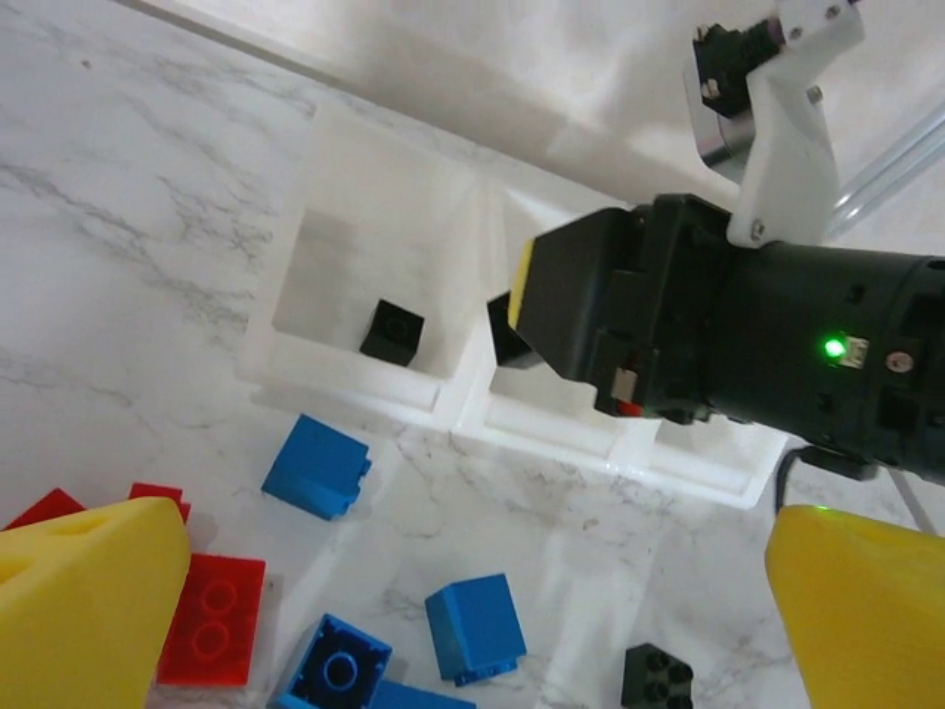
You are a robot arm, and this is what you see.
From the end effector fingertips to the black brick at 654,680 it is 27 cm.
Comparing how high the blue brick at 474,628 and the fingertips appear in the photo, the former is lower.
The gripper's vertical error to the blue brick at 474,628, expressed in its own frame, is 17 cm down.
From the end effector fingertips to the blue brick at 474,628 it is 20 cm.
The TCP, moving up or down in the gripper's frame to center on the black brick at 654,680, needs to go 23 cm down.
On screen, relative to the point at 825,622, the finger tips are higher.
